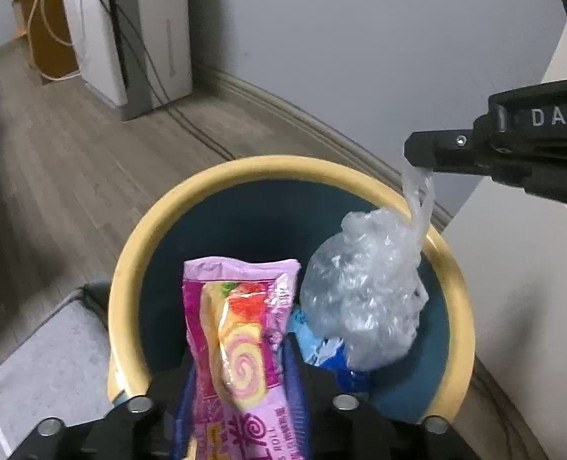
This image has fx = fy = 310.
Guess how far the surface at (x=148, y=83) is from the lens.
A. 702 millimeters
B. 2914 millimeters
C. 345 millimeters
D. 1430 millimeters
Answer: A
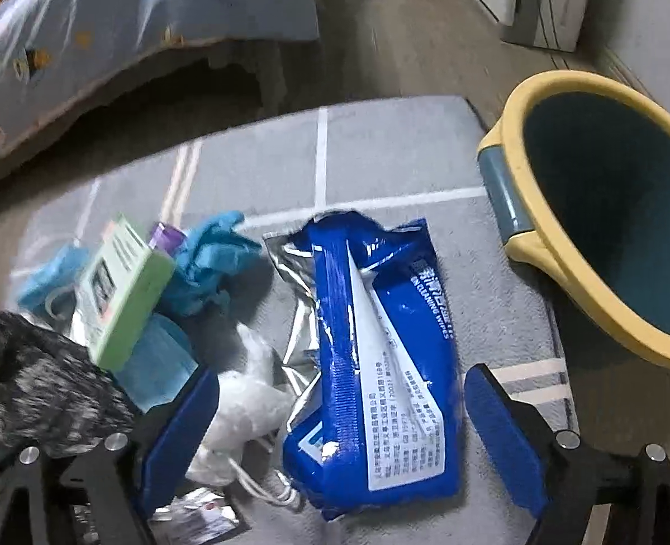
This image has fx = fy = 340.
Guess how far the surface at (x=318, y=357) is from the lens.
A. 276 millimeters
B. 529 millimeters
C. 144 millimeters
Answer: C
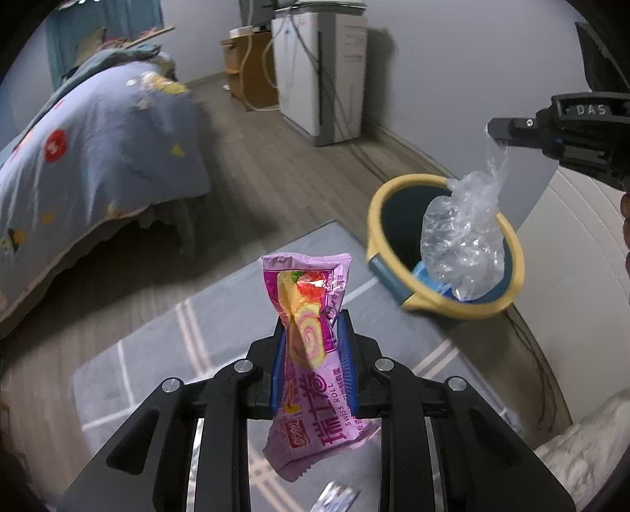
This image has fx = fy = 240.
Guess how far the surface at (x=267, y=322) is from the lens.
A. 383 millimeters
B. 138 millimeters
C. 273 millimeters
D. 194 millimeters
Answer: C
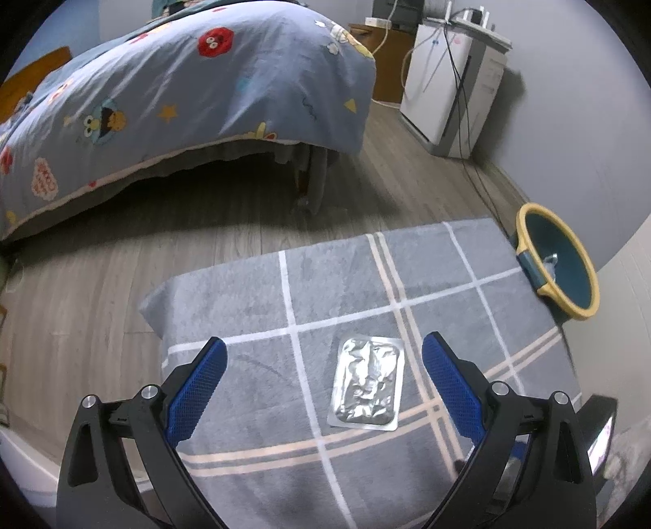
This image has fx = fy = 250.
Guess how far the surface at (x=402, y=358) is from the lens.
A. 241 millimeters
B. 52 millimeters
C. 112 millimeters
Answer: A
